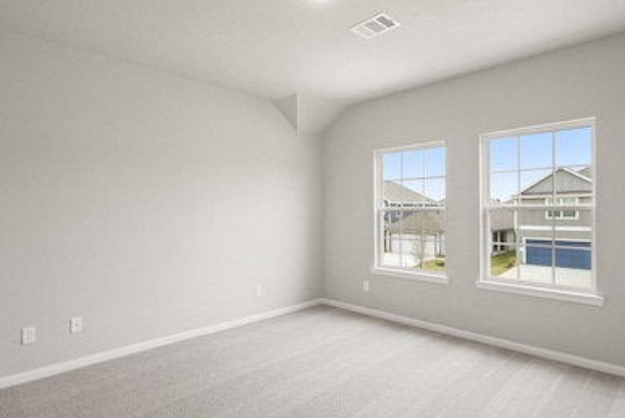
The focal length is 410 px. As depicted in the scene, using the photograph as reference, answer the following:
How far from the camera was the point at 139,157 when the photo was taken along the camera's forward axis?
12.0ft

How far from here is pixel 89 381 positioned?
2.96m

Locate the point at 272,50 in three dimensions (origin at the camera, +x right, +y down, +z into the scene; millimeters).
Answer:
(-379, -1375, 3525)

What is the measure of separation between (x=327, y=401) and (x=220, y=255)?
2058 millimetres

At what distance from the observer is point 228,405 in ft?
8.89

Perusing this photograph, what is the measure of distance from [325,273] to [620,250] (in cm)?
317

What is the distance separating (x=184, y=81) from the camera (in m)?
4.03

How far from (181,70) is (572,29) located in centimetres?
329

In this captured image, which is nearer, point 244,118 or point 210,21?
point 210,21

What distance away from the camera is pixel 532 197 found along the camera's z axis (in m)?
4.06

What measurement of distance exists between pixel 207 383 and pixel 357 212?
9.70 feet

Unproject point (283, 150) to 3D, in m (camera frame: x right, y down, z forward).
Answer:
(-0.41, -0.73, 5.12)

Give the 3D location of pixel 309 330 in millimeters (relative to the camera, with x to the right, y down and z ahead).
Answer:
(-73, 1319, 4455)

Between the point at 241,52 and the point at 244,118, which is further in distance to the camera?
the point at 244,118

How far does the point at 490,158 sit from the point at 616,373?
6.82ft

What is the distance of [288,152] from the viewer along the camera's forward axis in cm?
518

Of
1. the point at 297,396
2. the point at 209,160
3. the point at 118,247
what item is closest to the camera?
the point at 297,396

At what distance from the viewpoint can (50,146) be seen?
307 centimetres

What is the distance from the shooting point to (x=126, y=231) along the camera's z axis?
3556mm

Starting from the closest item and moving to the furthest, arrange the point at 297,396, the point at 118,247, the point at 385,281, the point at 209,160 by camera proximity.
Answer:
the point at 297,396
the point at 118,247
the point at 209,160
the point at 385,281

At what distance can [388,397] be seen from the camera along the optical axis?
2.94m

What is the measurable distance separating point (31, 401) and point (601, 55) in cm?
506

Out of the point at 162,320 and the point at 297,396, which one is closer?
the point at 297,396
